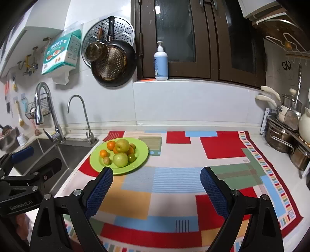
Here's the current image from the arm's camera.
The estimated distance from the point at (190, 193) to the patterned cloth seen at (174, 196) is 0.042m.
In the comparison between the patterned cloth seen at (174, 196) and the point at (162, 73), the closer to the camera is the patterned cloth seen at (174, 196).
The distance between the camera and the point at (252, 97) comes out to 0.460m.
